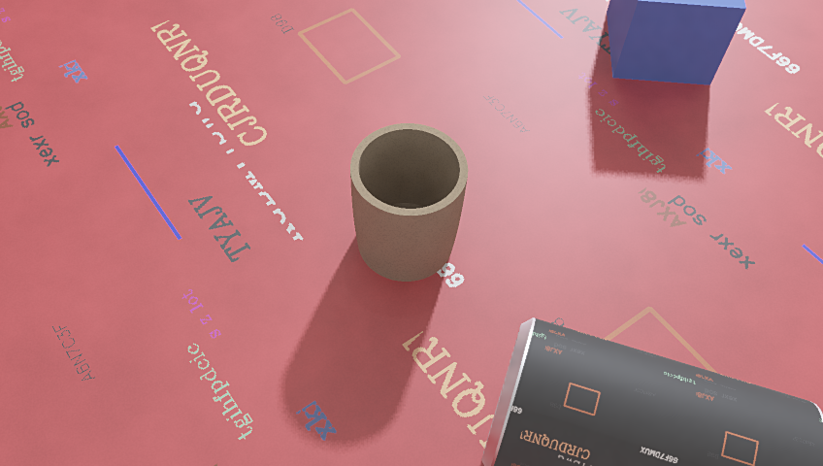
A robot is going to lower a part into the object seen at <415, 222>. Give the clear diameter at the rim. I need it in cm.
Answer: About 4.6 centimeters.
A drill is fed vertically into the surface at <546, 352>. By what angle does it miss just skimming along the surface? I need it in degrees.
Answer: About 79 degrees.
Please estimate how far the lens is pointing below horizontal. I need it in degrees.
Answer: About 56 degrees.
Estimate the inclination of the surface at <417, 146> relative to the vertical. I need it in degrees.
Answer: About 0 degrees.
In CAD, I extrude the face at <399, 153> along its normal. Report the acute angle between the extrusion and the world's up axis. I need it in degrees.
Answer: About 89 degrees.
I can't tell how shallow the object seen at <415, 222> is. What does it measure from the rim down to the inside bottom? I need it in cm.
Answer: About 5.6 centimeters.
